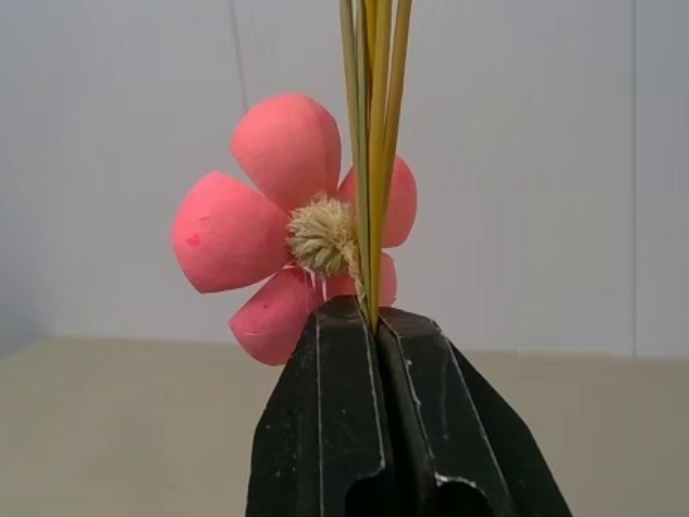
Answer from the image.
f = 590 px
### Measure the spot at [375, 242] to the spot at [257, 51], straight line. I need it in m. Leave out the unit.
0.553

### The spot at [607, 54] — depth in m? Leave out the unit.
0.506

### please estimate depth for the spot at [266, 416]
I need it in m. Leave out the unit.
0.067

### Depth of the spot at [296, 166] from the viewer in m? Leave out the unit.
0.105

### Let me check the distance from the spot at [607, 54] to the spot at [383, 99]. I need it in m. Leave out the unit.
0.487

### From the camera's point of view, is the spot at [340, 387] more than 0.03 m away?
Yes.

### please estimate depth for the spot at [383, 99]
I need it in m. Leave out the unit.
0.093

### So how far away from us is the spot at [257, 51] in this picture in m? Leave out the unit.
0.603

